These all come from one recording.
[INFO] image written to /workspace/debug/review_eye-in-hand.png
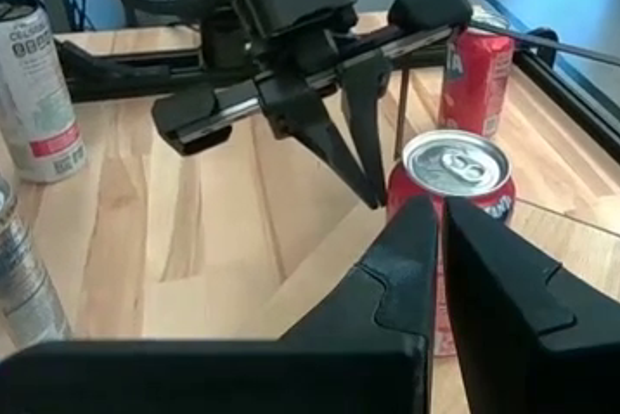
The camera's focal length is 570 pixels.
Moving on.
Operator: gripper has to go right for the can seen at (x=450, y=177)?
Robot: Yep
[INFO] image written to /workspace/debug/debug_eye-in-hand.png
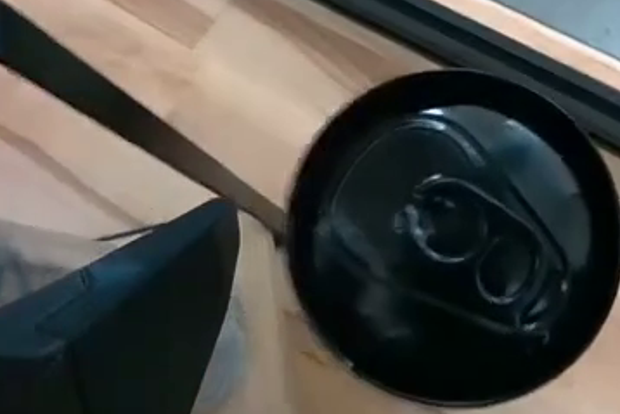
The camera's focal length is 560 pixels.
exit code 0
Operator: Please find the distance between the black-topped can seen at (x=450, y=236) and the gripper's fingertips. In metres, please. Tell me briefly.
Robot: Approximately 0.020 m.
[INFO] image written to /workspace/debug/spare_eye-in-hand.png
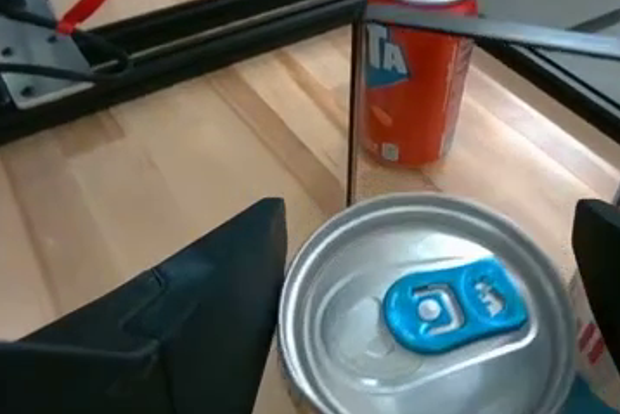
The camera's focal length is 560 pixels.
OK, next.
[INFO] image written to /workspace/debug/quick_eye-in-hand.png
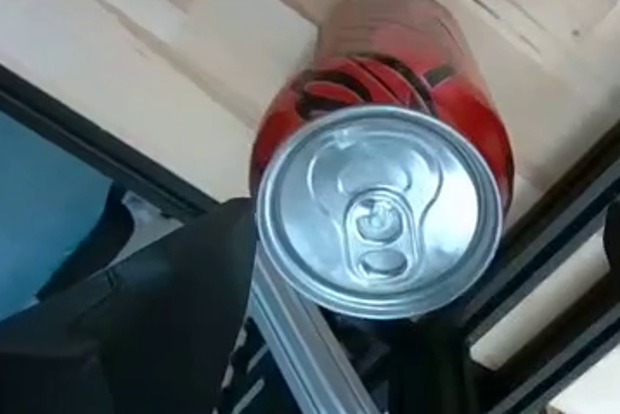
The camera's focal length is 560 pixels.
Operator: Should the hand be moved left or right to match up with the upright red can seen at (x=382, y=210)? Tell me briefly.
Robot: Left, no doubt.
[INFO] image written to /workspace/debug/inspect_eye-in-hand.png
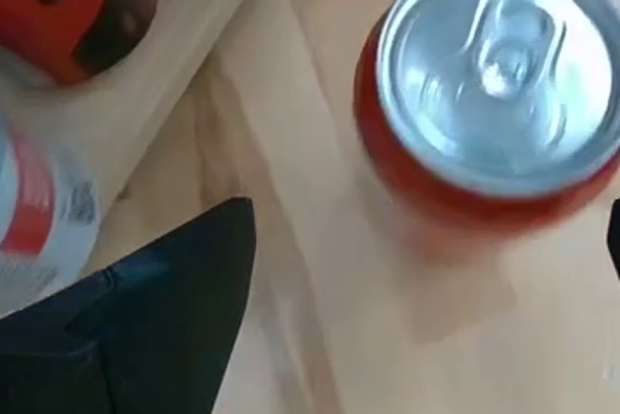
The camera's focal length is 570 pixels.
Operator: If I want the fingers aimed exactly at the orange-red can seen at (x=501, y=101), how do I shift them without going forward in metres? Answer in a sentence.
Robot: You'd go 0.012 m right and 0.021 m up.
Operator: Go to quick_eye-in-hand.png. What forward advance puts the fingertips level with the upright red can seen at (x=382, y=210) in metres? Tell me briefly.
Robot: 0.014 m.
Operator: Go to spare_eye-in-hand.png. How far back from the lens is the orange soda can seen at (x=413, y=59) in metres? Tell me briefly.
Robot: 0.306 m or so.
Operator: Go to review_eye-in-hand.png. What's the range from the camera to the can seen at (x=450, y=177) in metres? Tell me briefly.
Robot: Around 0.271 m.
